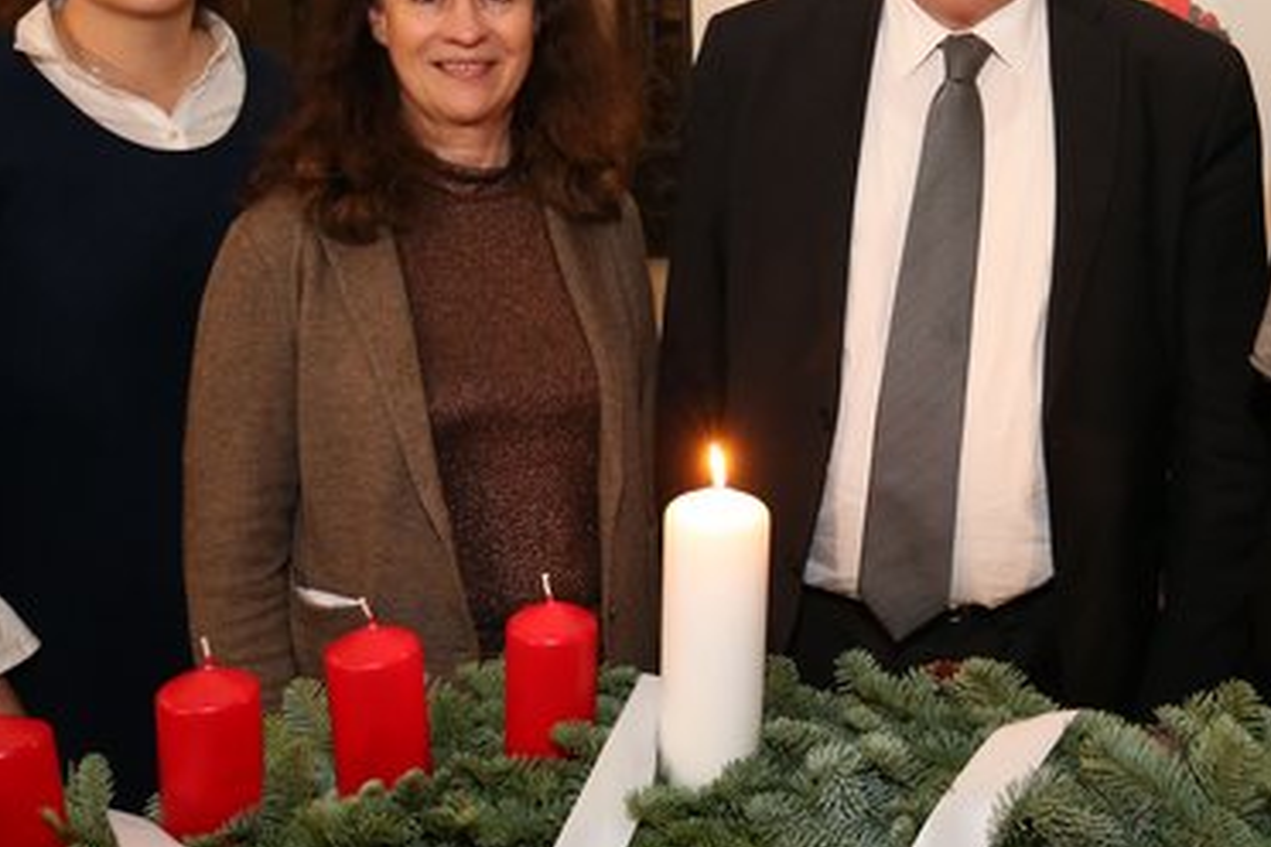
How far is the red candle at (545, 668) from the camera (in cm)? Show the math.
Edge pixels: (547, 579), (547, 757)
Actual size ≈ 11.0 cm
Apparent size = 757 - 579 = 178 px
Focal length ≈ 1490 px
Distance = focal length × actual size / apparent size = 1490 × 11.0 / 178 = 92.1 cm
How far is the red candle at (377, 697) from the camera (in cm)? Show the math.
Edge pixels: (369, 621), (387, 785)
Actual size ≈ 9.9 cm
Apparent size = √((387 - 369)² + (785 - 621)²) = 165 px
Distance = focal length × actual size / apparent size = 1490 × 9.9 / 165 = 89.4 cm
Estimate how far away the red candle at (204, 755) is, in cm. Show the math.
Edge pixels: (205, 648), (205, 835)
Actual size ≈ 10.7 cm
Apparent size = 835 - 648 = 187 px
Distance = focal length × actual size / apparent size = 1490 × 10.7 / 187 = 85.3 cm
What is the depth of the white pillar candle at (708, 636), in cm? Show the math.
Edge pixels: (719, 441), (710, 784)
Actual size ≈ 19.0 cm
Apparent size = √((719 - 710)² + (784 - 441)²) = 343 px
Distance = focal length × actual size / apparent size = 1490 × 19.0 / 343 = 82.5 cm
